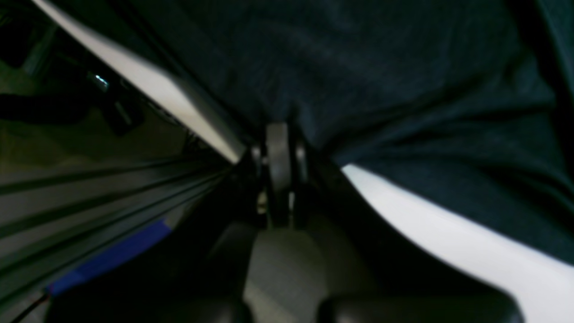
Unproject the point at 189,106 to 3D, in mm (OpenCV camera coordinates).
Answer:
(-58, -33, 148)

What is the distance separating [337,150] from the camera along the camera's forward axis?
0.438 feet

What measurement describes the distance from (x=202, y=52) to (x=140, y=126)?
930 mm

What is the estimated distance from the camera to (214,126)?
0.144 meters

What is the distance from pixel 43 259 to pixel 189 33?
157 mm

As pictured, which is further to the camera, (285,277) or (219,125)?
(285,277)

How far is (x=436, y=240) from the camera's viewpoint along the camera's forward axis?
0.484ft

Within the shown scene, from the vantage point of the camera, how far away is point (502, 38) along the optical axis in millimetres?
135

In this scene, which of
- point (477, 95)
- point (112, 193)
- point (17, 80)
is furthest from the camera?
point (17, 80)

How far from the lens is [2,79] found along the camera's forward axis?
81.3 centimetres

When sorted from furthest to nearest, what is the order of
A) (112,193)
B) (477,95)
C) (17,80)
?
(17,80) > (112,193) > (477,95)

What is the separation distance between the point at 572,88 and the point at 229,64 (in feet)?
0.608

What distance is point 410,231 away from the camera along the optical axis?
148 mm

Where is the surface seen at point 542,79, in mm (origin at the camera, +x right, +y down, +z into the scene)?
(141, -45, 134)

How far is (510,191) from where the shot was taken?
14.7cm

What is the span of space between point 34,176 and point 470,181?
283 millimetres

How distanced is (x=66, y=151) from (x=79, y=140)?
0.222 ft

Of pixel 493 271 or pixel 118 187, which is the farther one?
pixel 118 187

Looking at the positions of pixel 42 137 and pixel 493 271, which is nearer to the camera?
pixel 493 271

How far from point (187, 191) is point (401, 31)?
294 millimetres

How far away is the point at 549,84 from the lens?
0.440ft

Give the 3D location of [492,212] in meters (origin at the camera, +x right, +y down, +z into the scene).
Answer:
(0.122, 0.030, 0.146)

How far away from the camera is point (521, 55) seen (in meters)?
0.133
